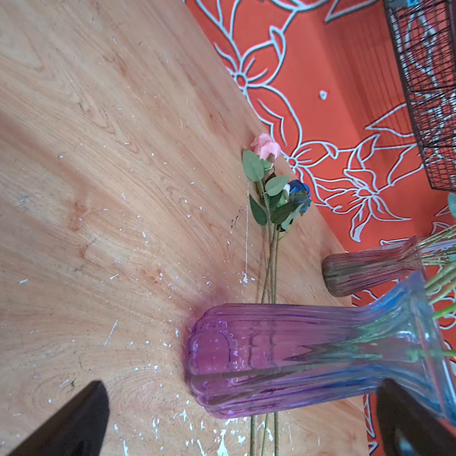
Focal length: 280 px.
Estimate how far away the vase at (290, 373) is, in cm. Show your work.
True span ≈ 20.5 cm
Opposite edges: (192, 391), (441, 348)
Apparent span = √((441 − 192)² + (391 − 348)²) = 253 px
Depth = focal length × true span / apparent span = 280 × 20.5 / 253 = 22.7 cm
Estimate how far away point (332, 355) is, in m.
0.222
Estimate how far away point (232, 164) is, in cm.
47.4
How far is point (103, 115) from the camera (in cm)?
28.3
